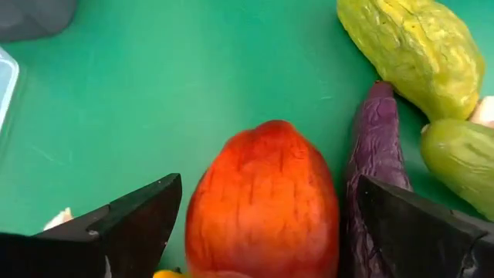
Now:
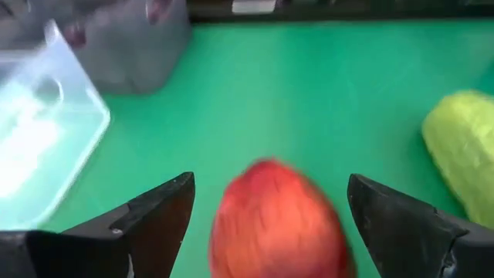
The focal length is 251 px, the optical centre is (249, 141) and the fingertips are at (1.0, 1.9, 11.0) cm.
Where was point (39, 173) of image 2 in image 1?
out of view
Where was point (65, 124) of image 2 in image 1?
out of view
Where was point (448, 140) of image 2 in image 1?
[357, 7]
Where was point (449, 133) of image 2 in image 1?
[355, 3]
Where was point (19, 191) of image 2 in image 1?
out of view
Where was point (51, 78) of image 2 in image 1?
out of view
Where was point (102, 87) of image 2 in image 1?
out of view
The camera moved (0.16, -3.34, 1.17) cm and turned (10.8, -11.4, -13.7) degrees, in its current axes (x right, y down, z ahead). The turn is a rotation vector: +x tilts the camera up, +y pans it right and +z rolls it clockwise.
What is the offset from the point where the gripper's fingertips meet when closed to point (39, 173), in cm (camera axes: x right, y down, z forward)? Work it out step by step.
Match in image 1: out of view, so can't triangulate
Depth: about 16.7 cm
Right of the camera: about -14.2 cm
Down from the camera: about 2.2 cm
From the fingertips = (right, down, depth) - fingertips = (-14.2, 2.2, 16.7) - (1.0, 1.9, 11.0) = (-15.2, 0.3, 5.7) cm
Between the fingers? no
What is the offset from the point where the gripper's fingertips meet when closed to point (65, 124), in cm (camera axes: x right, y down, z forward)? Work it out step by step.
Match in image 1: out of view, so can't triangulate
Depth: about 18.4 cm
Right of the camera = (x - centre x) * depth / focal length = (65 - 249) * 18.4 / 251 = -13.5 cm
Down from the camera = (y - centre y) * depth / focal length = (124 - 141) * 18.4 / 251 = -1.2 cm
From the fingertips = (right, down, depth) - fingertips = (-13.5, -1.2, 18.4) - (1.0, 1.9, 11.0) = (-14.5, -3.1, 7.4) cm
Between the fingers? no
